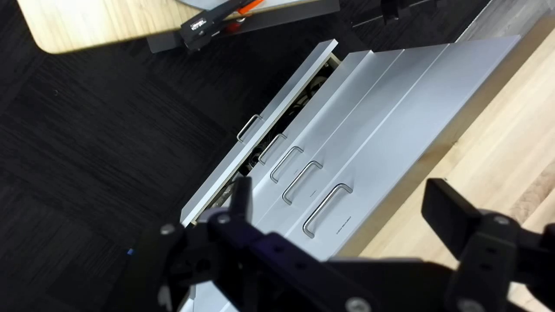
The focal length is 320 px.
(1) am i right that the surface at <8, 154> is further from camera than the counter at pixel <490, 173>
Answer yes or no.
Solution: Yes
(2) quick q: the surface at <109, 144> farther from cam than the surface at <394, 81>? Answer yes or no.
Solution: Yes
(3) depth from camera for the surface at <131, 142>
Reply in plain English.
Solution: The camera is 1.179 m from the surface at <131, 142>.
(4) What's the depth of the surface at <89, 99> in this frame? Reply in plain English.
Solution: The depth is 1.113 m.
